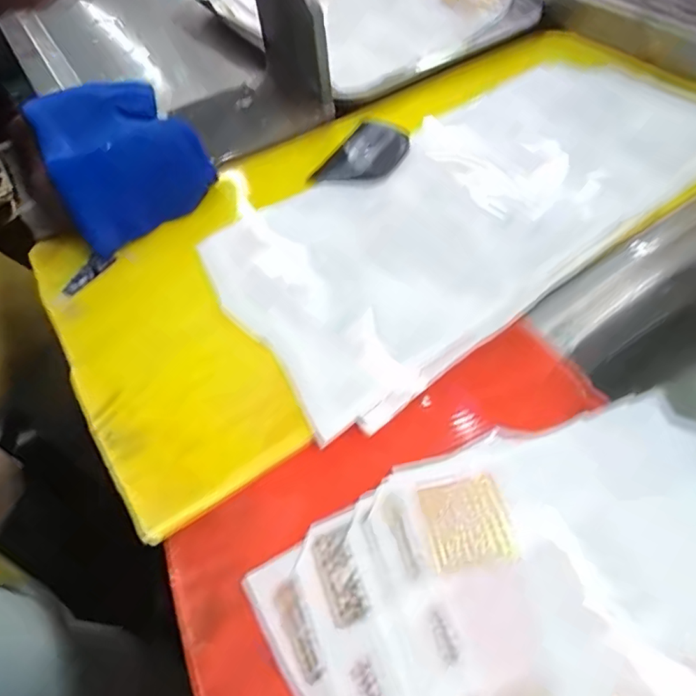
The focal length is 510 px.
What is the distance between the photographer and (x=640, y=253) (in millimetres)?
320

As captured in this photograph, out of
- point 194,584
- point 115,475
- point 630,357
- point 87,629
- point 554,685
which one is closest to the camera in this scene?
point 554,685

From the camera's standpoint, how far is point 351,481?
0.241 meters

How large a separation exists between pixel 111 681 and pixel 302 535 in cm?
46.5

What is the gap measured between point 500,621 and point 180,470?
15.5 centimetres

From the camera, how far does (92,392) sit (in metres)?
0.272

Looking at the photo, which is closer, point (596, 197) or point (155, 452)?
point (155, 452)

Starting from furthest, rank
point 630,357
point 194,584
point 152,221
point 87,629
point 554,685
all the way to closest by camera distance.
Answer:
point 87,629 > point 630,357 > point 152,221 > point 194,584 > point 554,685

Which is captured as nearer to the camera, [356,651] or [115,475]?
[356,651]

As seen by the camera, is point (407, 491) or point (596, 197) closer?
point (407, 491)

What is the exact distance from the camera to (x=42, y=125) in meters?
0.368

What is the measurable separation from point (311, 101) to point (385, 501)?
0.328m

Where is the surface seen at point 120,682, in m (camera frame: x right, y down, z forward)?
(-0.233, 0.342, 0.551)

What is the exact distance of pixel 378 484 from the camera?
9.43 inches

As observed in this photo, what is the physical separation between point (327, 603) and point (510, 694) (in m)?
0.074

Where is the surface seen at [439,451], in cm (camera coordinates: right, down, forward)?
(4.3, 4.9, 24.5)

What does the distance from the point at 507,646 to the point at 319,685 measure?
7.3 cm

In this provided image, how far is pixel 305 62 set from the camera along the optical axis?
0.390m

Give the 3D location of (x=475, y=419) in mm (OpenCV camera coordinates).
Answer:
(63, 35, 253)

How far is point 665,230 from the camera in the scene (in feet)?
1.082

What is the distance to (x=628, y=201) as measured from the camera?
351mm

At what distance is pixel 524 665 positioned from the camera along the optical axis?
0.646 feet

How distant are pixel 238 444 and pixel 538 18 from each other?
0.492 metres
